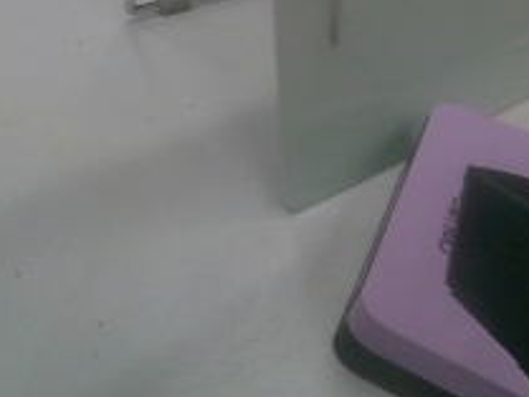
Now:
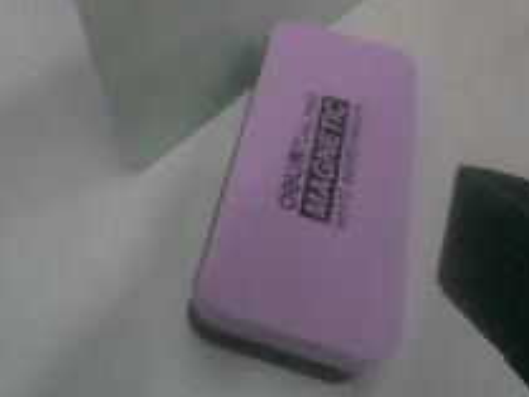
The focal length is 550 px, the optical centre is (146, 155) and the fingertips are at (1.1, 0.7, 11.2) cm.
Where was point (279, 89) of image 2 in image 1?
[439, 158]
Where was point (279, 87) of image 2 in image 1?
[439, 156]
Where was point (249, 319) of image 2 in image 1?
[407, 338]
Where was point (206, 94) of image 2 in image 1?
[363, 157]
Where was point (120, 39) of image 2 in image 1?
[303, 86]
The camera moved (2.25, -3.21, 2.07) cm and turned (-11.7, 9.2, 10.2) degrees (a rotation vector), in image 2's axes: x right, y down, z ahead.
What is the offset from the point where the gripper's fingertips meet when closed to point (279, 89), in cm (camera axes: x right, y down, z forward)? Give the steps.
In image 1: (439, 158)
Lens distortion: small
With the camera's turn undone = (439, 158) rotated by (11.7, -9.2, -10.2) degrees = (327, 5)
Disparity in y = 5 − 89 = -84 px
Pixels from centre = 5 − 155 = -150 px
Depth = (focal length × move down − pixels from centre × move ahead) ÷ disparity = (550 × (-3.21) − (-150) × 2.07) ÷ (-84) = (-1765.5 − (-310.5)) ÷ (-84) = -1455 ÷ (-84) = 17.3 cm
Right of the camera = (x − centre x) × depth ÷ focal length = (279 − 146) × 17.3 ÷ 550 = 4.2 cm
Down from the camera = (y − centre y) × depth ÷ focal length = (89 − 155) × 17.3 ÷ 550 = -2.1 cm
From the fingertips = (right, down, depth) − fingertips = (4.2, -2.1, 17.3) − (1.1, 0.7, 11.2) = (3.1, -2.8, 6.1) cm
Between the fingers? no
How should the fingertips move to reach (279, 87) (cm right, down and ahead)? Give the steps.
In image 1: (439, 156)
Lens distortion: small
With the camera's turn undone = (439, 156) rotated by (11.7, -9.2, -10.2) degrees = (327, 4)
Disparity in y = 4 − 87 = -83 px
Pixels from centre = 4 − 155 = -151 px
Depth = (focal length × move down − pixels from centre × move ahead) ÷ disparity = (550 × (-3.21) − (-151) × 2.07) ÷ (-83) = (-1765.5 − (-312.57)) ÷ (-83) = -1452.93 ÷ (-83) = 17.5 cm
Right of the camera = (x − centre x) × depth ÷ focal length = (279 − 146) × 17.5 ÷ 550 = 4.2 cm
Down from the camera = (y − centre y) × depth ÷ focal length = (87 − 155) × 17.5 ÷ 550 = -2.2 cm
From the fingertips = (right, down, depth) − fingertips = (4.2, -2.2, 17.5) − (1.1, 0.7, 11.2) = (3.1, -2.9, 6.3) cm
Between the fingers? no
